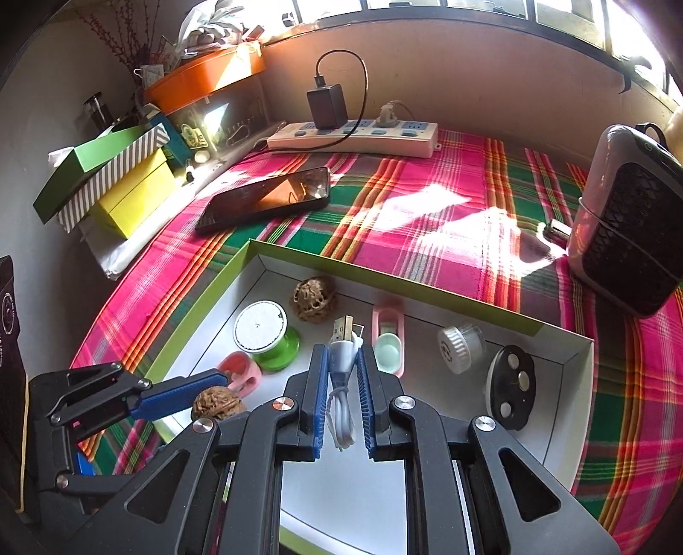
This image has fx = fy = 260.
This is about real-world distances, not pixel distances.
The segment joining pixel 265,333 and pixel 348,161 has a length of 26 cm.
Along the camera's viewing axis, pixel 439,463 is 5 cm out.
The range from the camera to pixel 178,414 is 14 cm.
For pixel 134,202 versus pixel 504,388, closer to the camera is pixel 504,388.
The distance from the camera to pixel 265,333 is 14 cm.
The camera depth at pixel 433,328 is 15 cm.
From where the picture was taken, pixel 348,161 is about 31 cm away.
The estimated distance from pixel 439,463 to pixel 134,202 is 50 cm.
